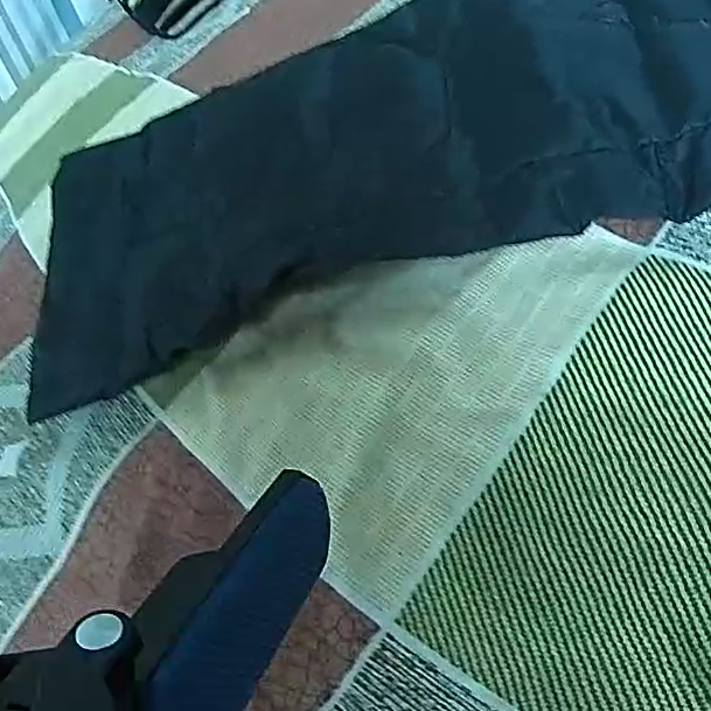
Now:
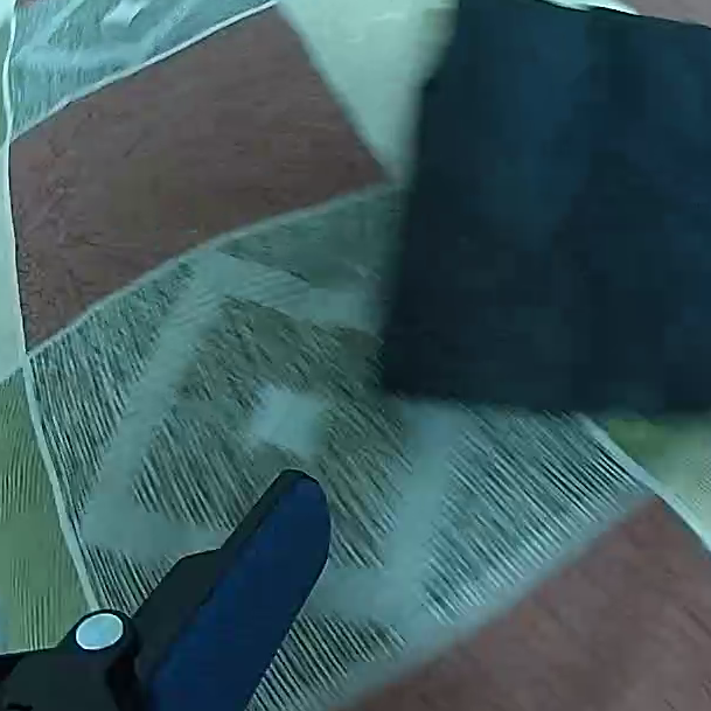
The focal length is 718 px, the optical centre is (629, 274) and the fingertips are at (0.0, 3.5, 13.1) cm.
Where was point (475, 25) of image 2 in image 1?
[73, 182]
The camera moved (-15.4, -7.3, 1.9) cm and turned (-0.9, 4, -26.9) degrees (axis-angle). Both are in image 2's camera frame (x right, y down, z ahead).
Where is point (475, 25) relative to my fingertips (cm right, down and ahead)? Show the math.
In image 1: (73, 182)
Lens distortion: too large to triangulate
Estimated depth ≈ 18.3 cm
Right of the camera ≈ -4.2 cm
Down from the camera ≈ -6.8 cm
From the fingertips = (right, down, depth) − fingertips = (-4.2, -6.8, 18.3) − (0.0, 3.5, 13.1) = (-4.2, -10.3, 5.2) cm
Between the fingers? no
